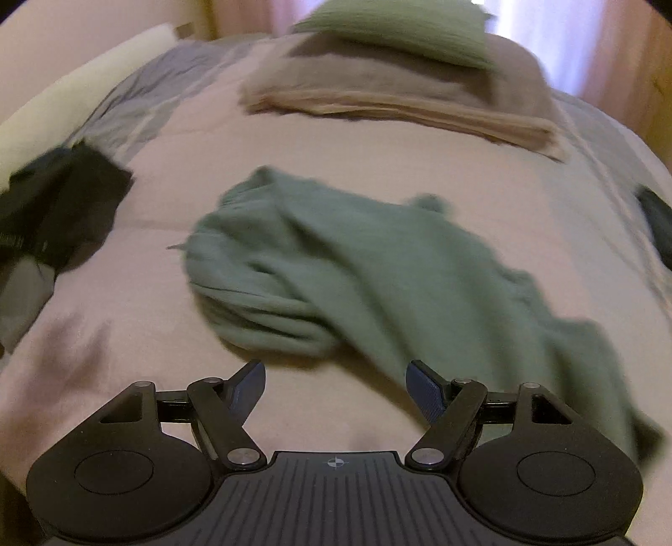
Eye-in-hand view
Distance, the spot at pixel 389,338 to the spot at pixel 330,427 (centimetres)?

Best guess: 10.0cm.

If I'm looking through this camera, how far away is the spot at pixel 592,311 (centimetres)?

39.3cm.

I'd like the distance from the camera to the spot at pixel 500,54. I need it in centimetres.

51.8cm, roughly.

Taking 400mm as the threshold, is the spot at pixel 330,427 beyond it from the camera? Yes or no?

No.

